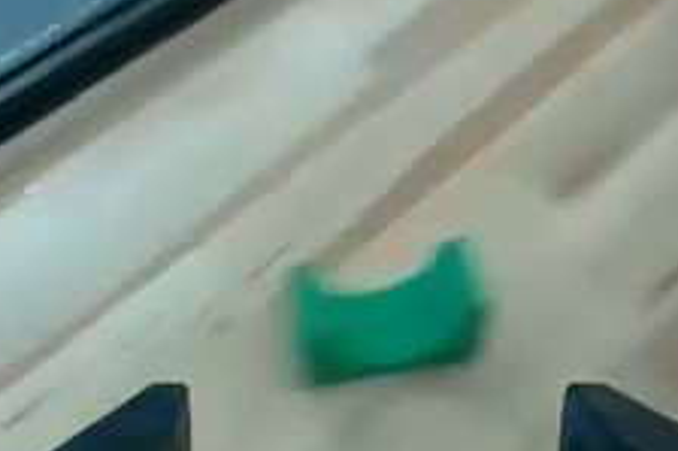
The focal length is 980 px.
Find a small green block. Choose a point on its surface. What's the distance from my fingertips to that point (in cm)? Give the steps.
Where the fingertips would meet: at (388, 435), depth ≈ 11.0 cm
Small green block: at (401, 328), depth ≈ 32.4 cm
Ahead = object depth − fingertip depth = 32.4 − 11.0 = 21.4 cm
Right of the fingertips ≈ 2.4 cm
Down from the fingertips ≈ 0.2 cm
Distance = √(ahead² + right² + down²) = √(21.4² + 2.4² + 0.2²) = 21.5 cm
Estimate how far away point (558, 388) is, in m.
0.320
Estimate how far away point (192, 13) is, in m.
0.437
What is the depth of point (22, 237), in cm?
36.7
